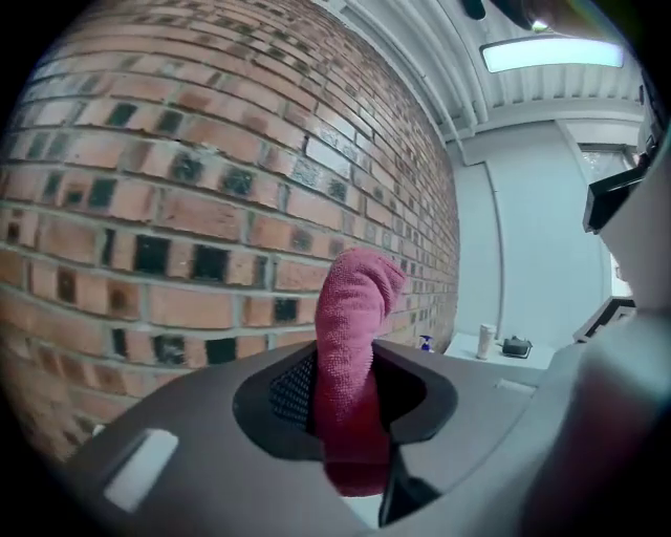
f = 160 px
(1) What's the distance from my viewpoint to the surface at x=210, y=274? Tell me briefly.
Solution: The estimated depth of the surface at x=210, y=274 from the camera is 0.174 m.
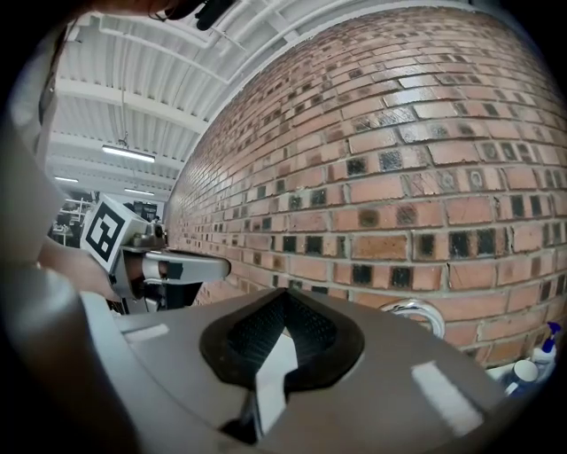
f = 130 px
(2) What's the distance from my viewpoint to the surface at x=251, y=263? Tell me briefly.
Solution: The estimated depth of the surface at x=251, y=263 from the camera is 0.486 m.
